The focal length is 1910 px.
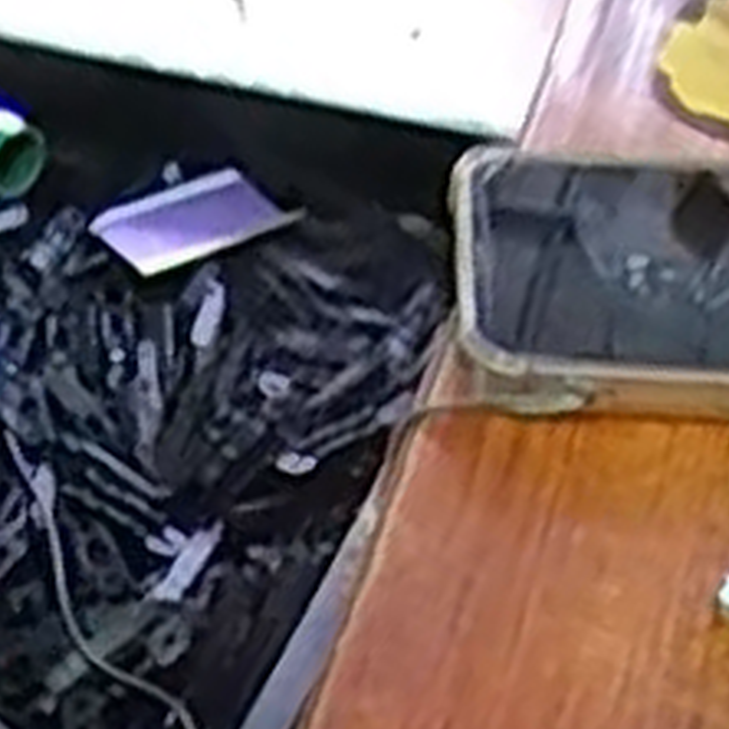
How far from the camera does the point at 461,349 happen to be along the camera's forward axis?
0.361 meters

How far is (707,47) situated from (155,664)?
36.6cm

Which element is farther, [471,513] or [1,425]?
[1,425]

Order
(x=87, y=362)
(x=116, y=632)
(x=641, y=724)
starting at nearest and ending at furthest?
(x=641, y=724) < (x=116, y=632) < (x=87, y=362)

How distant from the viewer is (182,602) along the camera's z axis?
2.642ft

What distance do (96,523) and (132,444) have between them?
2.58 inches

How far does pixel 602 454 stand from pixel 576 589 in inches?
1.47

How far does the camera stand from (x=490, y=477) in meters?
0.348

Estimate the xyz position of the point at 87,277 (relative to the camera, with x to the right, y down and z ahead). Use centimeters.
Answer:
(-14.4, -4.5, 98.9)

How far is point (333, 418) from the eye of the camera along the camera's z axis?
0.901 m

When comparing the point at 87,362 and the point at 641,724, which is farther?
the point at 87,362

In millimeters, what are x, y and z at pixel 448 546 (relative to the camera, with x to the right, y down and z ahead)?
(15, 32, 332)

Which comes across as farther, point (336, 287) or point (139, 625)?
point (336, 287)

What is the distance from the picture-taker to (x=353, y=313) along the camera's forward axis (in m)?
0.968

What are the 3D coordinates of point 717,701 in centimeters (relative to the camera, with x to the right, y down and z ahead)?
(5.7, 5.4, 30.7)

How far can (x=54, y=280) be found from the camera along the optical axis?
0.986 metres

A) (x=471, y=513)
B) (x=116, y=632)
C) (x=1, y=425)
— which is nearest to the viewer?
(x=471, y=513)

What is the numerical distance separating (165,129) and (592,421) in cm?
75.9

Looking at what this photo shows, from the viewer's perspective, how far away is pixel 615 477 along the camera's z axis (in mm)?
349

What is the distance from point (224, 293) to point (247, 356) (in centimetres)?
4.8

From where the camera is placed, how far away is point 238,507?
85.4cm

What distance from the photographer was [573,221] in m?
0.654

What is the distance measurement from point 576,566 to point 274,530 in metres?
0.520
